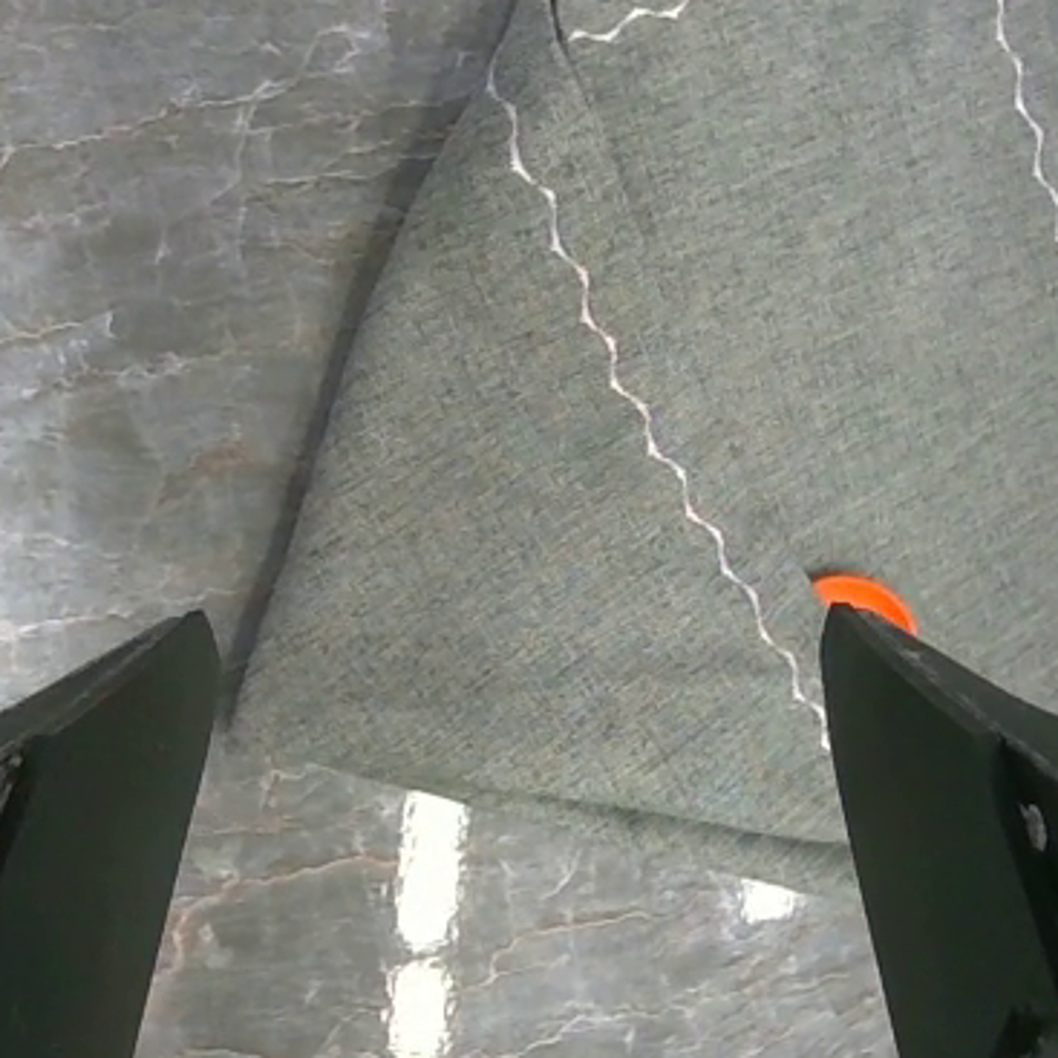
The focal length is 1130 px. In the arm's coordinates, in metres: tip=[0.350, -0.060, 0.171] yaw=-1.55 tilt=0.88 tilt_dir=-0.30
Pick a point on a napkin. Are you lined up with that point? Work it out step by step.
Napkin: pixel (745, 347)
Spot straight below the gripper: (316, 534)
Offset right in the picture ≈ 0.129 m
Offset up in the picture ≈ 0.051 m
Picture right, in the arm's axes = (cos(yaw), sin(yaw)) = (cos(-1.55), sin(-1.55)) = (0.021, -1.000)
Picture up, in the arm's axes = (-sin(yaw), cos(yaw)) = (1.000, 0.021)
Move = offset right × picture right + offset up × picture up = 0.129 × (0.021, -1.000) + 0.051 × (1.000, 0.021) = (0.054, -0.128) m
Goal = tip + move = (0.350, -0.060) + (0.054, -0.128) = (0.404, -0.188) m
Length of the move = √(0.054² + (-0.128)²) = 0.139 m
Lined up (within 0.02 m)? 0.139 ≥ 0.02, so no
